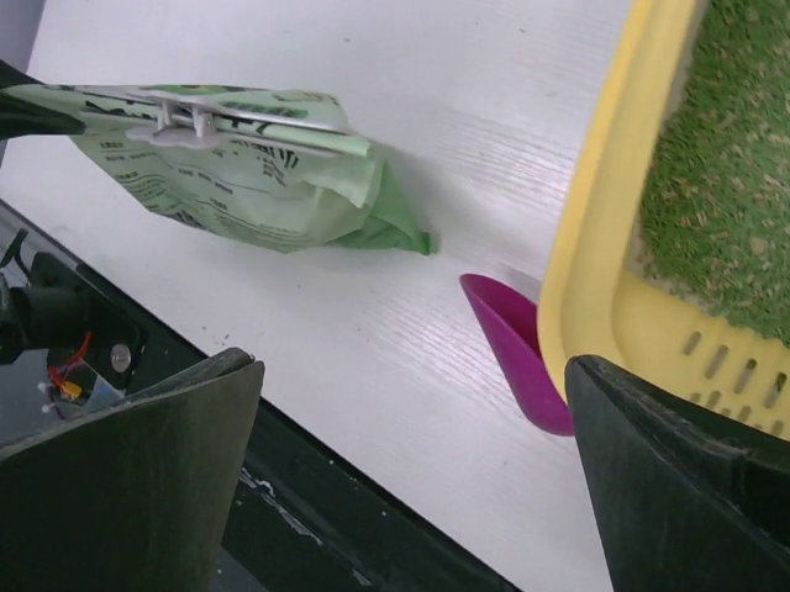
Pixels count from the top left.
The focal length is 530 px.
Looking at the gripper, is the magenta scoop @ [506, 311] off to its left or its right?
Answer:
Right.
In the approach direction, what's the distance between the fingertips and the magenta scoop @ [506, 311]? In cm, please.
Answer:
11.8cm.
